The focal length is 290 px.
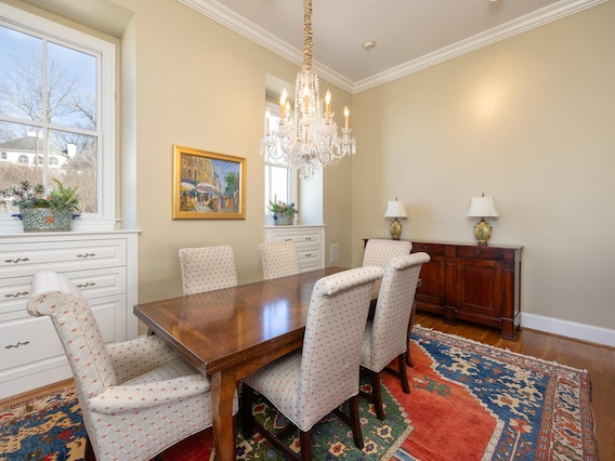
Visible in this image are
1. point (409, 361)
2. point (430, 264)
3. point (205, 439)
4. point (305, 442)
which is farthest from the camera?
point (430, 264)

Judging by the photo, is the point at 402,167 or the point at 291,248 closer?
the point at 291,248

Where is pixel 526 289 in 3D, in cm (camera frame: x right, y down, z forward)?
(241, 65, 325)

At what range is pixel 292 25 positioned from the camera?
3198 mm

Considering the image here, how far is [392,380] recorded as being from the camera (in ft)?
7.21

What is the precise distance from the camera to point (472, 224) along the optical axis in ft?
11.7

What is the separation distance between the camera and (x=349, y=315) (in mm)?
1331

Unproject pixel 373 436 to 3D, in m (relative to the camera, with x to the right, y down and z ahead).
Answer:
(0.36, 1.15, 1.62)

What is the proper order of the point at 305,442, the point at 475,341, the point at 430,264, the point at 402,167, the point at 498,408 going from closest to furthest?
the point at 305,442
the point at 498,408
the point at 475,341
the point at 430,264
the point at 402,167

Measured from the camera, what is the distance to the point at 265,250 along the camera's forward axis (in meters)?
2.64

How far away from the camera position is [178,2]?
2.67 metres

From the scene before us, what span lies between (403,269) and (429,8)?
284 cm

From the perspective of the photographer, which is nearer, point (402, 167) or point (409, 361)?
point (409, 361)

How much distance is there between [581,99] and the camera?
292 cm

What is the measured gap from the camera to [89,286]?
222 cm

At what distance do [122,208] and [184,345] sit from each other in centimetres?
208

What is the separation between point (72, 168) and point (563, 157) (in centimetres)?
472

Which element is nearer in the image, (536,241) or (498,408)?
(498,408)

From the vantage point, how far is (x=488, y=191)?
137 inches

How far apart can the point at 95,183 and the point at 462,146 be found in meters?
4.08

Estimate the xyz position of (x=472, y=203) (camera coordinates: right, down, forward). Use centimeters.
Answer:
(188, -30, 337)

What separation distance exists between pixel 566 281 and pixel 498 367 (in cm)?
138

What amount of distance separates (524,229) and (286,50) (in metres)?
3.48
